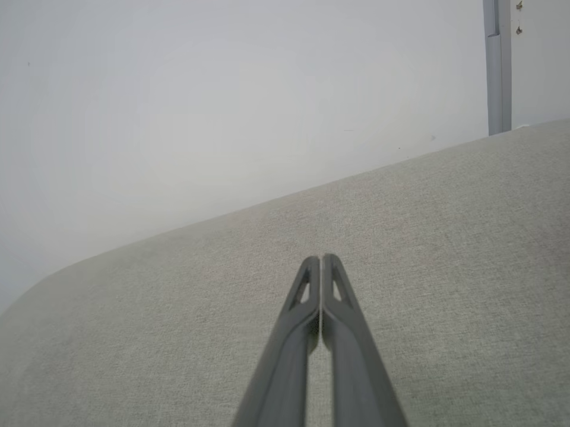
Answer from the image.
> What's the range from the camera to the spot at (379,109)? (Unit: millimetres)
537 millimetres
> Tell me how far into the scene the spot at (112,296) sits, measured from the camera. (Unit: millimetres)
403 millimetres
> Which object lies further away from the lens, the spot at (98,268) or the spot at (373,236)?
the spot at (98,268)
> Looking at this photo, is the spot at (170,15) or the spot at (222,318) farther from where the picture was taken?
the spot at (170,15)
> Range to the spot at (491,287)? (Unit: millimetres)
188 millimetres
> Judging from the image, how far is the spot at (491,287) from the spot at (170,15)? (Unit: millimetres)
572 millimetres
